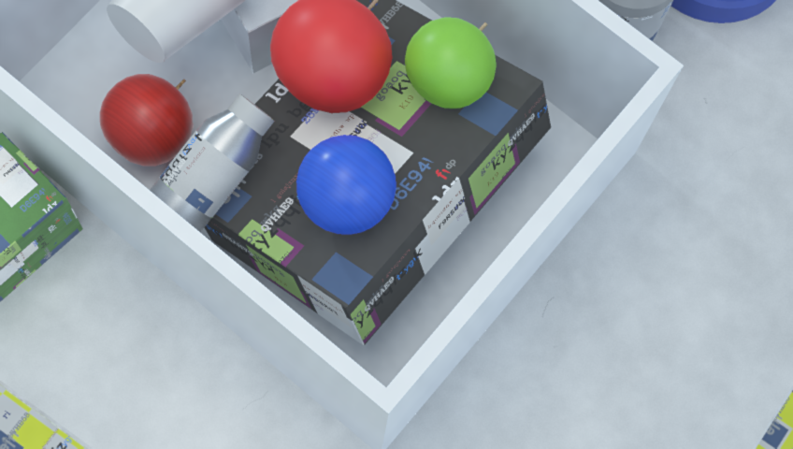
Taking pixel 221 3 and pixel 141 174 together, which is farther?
pixel 141 174

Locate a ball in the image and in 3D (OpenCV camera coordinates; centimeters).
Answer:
[346,184], at (-3.2, -2.5, 99.5)

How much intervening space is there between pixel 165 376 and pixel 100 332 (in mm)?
58

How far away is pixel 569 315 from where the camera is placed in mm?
1144

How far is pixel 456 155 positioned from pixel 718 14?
272 mm

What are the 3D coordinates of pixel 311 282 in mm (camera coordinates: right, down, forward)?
(-56, 39, 1033)

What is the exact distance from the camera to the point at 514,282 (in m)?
1.064

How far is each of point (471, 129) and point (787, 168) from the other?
10.67 inches

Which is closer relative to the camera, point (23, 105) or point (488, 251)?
point (23, 105)

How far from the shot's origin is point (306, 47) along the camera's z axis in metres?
1.034

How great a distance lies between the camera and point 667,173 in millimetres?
1179

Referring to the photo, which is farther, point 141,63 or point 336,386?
point 141,63

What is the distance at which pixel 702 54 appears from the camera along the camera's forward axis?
1.209 meters

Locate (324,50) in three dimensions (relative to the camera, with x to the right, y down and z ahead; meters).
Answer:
(-0.047, -0.114, 1.031)

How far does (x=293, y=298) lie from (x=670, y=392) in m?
0.282

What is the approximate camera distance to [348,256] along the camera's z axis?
3.404 ft

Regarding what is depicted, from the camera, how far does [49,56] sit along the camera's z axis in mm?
1184

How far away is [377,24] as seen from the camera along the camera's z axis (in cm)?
105.4
